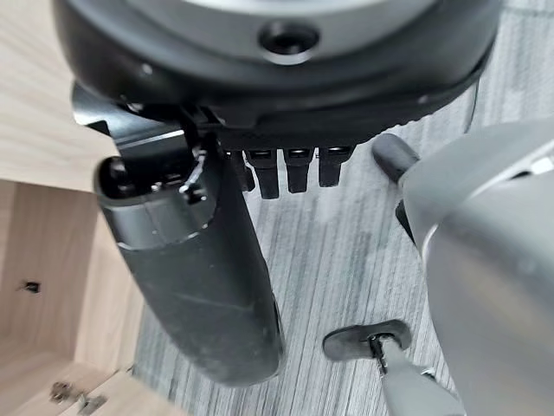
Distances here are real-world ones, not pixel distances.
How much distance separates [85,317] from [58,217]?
21.6 centimetres

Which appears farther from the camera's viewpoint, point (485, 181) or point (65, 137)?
point (65, 137)

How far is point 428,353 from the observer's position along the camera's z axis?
0.564 metres

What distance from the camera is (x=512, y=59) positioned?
1.613 ft

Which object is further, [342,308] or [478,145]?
[342,308]

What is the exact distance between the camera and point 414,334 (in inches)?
22.00

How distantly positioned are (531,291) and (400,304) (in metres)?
0.492

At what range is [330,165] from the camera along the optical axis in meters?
0.112

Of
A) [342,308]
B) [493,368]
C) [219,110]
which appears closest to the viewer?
[219,110]

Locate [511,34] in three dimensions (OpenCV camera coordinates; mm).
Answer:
(454, -352, 492)

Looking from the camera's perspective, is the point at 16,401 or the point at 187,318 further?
the point at 16,401

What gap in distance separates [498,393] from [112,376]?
687 millimetres

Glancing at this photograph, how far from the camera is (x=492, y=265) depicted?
0.127 meters

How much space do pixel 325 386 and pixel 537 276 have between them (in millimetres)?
608

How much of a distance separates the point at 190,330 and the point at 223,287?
17mm

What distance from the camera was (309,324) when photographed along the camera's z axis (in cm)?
59.6

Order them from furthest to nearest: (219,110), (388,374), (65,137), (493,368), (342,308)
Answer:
(342,308)
(388,374)
(65,137)
(493,368)
(219,110)

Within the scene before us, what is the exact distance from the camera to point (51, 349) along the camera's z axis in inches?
21.93

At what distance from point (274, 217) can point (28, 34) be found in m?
0.466

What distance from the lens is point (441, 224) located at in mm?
157

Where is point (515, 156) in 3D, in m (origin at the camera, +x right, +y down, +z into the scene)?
(0.131, -0.033, 0.142)

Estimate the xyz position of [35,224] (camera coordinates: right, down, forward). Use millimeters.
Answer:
(-513, 17, 557)

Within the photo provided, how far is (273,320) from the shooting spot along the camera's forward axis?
76mm
